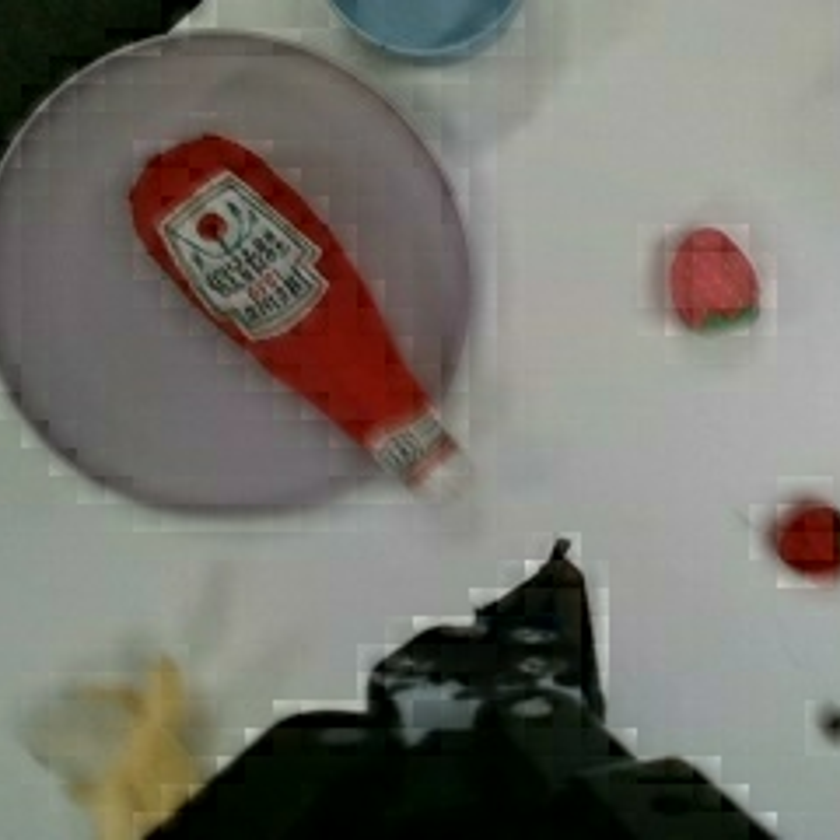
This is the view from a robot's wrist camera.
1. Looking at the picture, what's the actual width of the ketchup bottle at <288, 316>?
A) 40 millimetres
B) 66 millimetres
B
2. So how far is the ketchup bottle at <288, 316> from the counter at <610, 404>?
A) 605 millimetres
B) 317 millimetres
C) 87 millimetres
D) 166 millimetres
D
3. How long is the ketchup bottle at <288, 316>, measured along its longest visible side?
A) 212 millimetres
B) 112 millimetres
A
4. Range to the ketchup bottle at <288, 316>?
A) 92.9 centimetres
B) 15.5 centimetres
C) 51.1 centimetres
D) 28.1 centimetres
C
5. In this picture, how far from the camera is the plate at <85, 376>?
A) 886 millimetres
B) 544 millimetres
B
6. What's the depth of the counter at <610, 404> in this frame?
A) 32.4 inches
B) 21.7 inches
B
